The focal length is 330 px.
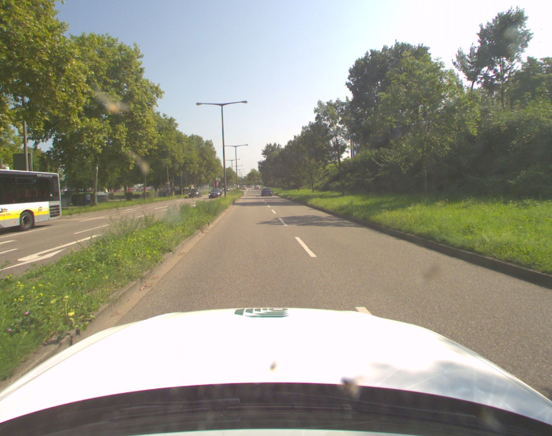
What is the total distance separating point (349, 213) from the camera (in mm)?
15706

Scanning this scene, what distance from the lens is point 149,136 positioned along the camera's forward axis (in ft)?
90.2

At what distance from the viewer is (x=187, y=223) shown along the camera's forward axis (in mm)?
10545

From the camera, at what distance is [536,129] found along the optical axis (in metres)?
15.5

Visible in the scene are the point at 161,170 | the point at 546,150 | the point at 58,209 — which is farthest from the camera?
the point at 161,170

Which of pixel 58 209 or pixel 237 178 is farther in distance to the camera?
pixel 237 178

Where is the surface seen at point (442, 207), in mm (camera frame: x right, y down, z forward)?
(7252, -505, 14858)

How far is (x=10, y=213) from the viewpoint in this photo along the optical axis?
42.8 feet

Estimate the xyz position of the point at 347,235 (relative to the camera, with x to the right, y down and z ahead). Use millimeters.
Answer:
(2201, 510, 10453)

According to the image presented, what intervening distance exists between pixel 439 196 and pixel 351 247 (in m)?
13.0

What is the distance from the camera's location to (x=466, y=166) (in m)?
19.3

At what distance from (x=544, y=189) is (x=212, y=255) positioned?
506 inches

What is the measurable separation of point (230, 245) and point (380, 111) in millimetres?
12873

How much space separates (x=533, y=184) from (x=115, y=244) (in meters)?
14.9

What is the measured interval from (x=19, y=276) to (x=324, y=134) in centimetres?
2715

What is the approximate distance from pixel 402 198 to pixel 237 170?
163 ft

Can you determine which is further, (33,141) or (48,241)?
(33,141)

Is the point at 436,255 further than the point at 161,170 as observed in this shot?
No

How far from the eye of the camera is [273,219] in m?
15.7

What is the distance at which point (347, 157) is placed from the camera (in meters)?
48.1

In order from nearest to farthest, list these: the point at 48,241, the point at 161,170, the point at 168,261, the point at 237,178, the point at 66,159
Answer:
the point at 168,261
the point at 48,241
the point at 66,159
the point at 161,170
the point at 237,178

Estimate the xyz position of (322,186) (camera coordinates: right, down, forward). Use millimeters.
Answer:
(6921, -4855, 50450)

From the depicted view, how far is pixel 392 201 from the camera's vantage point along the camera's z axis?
20.2 meters
